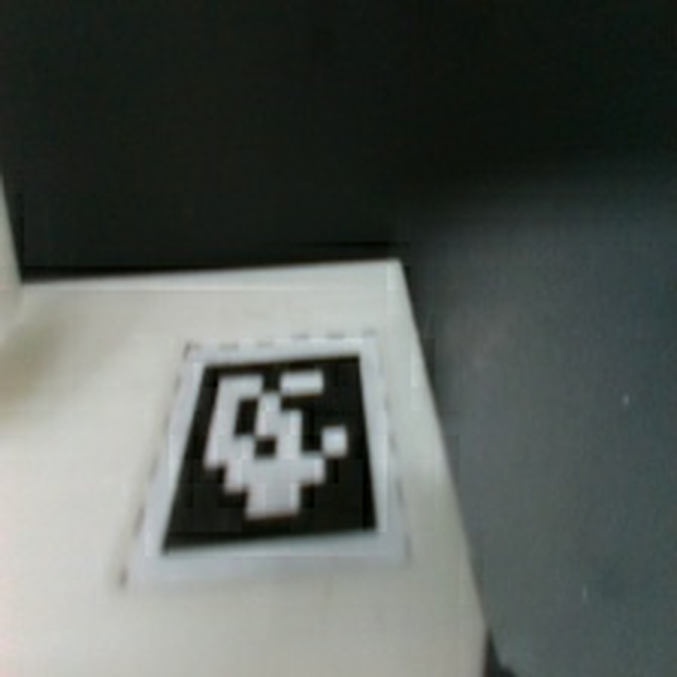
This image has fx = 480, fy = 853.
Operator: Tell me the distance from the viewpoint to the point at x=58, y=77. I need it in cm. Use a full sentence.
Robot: The point at x=58, y=77 sits 6.8 cm from the camera.
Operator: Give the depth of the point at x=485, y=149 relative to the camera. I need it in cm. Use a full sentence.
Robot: Along the camera's viewing axis, the point at x=485, y=149 is 7.4 cm out.
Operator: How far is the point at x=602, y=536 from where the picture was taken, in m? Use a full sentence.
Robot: In camera coordinates, the point at x=602, y=536 has a depth of 0.097 m.
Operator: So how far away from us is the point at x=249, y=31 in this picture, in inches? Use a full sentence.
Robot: Seen from the camera, the point at x=249, y=31 lies at a depth of 2.7 in.
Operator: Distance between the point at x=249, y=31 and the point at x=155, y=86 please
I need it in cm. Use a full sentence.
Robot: The distance of the point at x=249, y=31 from the point at x=155, y=86 is about 1.4 cm.
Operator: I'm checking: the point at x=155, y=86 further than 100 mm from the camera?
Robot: no
